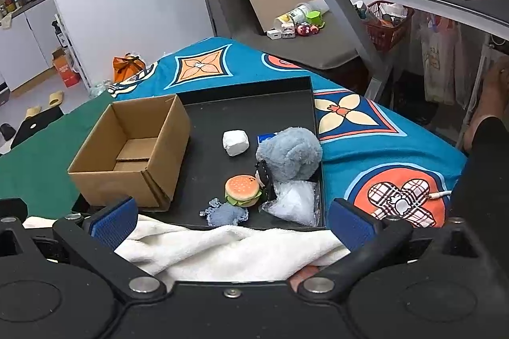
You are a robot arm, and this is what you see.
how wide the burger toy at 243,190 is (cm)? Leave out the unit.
5.1
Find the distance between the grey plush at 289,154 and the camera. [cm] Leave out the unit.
39.7
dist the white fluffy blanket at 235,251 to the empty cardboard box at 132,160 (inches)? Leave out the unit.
12.0
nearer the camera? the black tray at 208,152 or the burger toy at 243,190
burger toy
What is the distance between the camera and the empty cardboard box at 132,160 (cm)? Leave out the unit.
54.6
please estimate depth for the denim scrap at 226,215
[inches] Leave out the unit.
15.8
